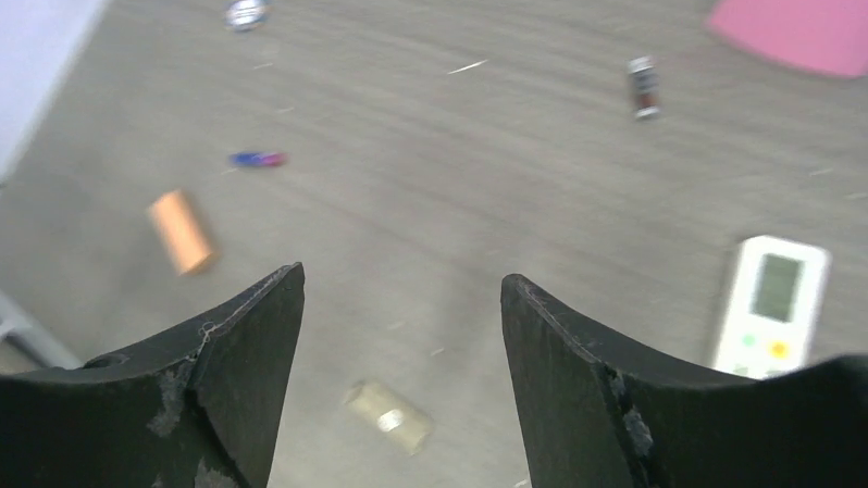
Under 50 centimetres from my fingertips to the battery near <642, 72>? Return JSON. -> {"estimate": true}
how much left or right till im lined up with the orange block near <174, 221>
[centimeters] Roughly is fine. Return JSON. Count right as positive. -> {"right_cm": -20}
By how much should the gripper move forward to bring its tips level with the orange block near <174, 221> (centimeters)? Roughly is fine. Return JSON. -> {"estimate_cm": 18}
